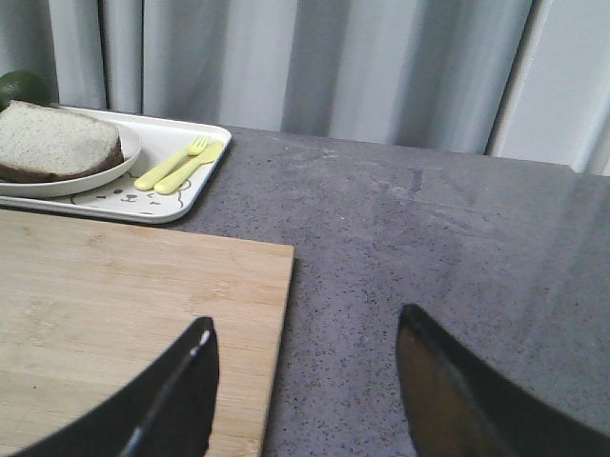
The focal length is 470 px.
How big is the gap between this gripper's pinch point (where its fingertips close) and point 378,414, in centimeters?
22.0

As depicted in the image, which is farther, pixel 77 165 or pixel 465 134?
pixel 465 134

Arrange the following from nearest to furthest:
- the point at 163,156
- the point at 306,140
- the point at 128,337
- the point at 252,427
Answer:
the point at 252,427 → the point at 128,337 → the point at 163,156 → the point at 306,140

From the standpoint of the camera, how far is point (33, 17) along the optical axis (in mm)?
724

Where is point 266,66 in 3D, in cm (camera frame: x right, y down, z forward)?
(-5.5, -23.5, 73.1)

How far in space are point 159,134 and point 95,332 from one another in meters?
0.40

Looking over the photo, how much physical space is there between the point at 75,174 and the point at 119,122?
23.7cm

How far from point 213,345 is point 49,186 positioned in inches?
17.08

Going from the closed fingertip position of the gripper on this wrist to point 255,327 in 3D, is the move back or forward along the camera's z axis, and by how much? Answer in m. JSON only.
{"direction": "forward", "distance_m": 0.226}

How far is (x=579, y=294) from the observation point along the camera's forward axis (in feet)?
1.45

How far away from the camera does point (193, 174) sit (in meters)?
0.57

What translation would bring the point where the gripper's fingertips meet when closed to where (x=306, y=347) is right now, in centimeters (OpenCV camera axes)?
(0.0, 6.6, 23.5)

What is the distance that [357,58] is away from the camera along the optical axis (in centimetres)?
71.3

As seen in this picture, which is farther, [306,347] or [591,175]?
[591,175]

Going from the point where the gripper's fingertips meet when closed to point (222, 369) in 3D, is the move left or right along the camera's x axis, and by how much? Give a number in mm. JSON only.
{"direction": "left", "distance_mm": 21}

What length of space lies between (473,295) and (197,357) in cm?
38.1

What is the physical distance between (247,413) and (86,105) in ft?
2.09

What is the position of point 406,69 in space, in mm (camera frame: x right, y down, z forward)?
(158, -225, 713)

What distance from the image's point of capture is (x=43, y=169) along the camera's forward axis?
472 millimetres

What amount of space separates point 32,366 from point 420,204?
1.422 feet

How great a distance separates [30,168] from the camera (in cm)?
47.1

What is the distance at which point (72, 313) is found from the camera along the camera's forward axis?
1.104ft

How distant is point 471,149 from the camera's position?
75.7cm

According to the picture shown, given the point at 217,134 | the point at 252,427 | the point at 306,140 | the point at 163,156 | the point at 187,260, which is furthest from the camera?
the point at 306,140

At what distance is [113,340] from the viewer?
31.9 centimetres

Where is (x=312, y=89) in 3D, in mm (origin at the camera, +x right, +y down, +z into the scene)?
(16, -201, 741)

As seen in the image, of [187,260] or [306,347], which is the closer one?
[306,347]
